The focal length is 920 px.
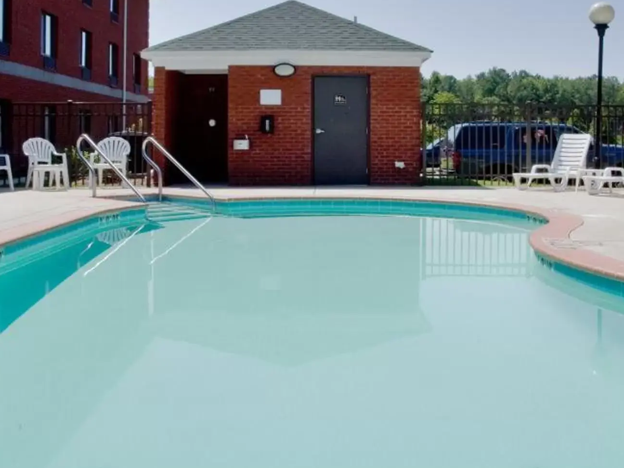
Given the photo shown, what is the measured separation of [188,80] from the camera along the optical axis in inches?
788

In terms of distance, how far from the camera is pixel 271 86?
18026mm

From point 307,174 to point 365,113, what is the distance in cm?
164

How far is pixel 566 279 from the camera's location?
282 inches

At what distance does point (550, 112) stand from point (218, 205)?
7.46m

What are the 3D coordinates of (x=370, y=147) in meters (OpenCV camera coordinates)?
(1.18, -1.70, 18.29)

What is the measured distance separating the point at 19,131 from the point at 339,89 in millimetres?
8649

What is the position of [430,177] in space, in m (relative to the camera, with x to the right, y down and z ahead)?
(2.56, -1.21, 19.85)

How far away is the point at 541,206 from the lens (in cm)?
1271

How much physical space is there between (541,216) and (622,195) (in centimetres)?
410

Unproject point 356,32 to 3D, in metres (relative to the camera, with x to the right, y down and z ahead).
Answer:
(0.92, -4.10, 19.01)

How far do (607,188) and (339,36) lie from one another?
6.12m

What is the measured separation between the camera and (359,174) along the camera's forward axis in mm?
18488

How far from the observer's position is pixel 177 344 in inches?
209

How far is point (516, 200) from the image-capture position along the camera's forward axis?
13835 mm

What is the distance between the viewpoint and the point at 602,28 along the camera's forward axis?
51.8ft

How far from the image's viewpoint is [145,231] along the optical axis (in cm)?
1181
